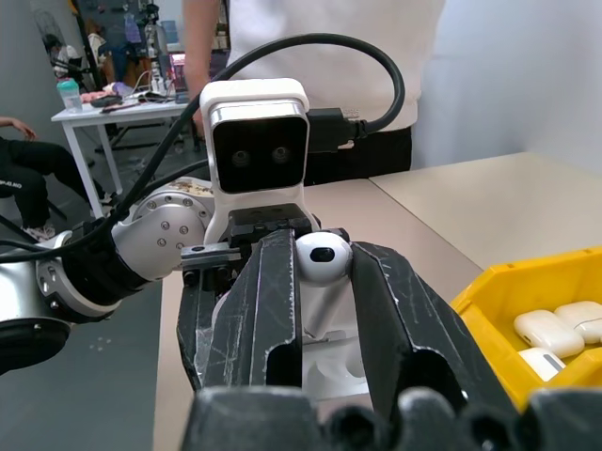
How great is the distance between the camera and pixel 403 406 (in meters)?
0.049

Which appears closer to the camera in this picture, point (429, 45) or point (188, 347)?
point (188, 347)

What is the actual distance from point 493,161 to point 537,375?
65.8cm

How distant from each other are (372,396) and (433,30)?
0.745m

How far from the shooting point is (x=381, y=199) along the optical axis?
26.27 inches

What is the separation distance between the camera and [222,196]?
17.1 cm

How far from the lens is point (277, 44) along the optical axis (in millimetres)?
205

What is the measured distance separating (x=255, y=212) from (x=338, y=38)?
110mm

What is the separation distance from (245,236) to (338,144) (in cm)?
6.6

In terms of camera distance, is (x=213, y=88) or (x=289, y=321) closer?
(x=289, y=321)

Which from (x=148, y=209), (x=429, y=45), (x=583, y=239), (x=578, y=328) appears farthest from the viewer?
(x=429, y=45)

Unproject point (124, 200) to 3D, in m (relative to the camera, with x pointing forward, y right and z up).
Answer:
(0.216, -0.101, 0.014)

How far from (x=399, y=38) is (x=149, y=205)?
0.582 m

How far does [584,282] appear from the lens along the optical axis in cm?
36.5

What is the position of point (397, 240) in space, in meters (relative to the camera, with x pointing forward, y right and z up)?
(0.547, 0.146, -0.024)

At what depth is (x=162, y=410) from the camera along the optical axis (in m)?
0.315

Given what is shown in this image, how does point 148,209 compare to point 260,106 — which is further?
point 148,209

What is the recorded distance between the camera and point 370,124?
18.4 cm

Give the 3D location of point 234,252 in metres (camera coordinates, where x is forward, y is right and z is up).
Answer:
(0.153, -0.026, -0.012)

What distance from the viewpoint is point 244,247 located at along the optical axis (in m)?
0.154

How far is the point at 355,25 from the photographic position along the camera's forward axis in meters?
0.603

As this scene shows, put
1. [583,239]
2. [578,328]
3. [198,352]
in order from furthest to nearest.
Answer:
[583,239], [578,328], [198,352]

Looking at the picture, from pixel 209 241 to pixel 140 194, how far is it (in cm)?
6.2
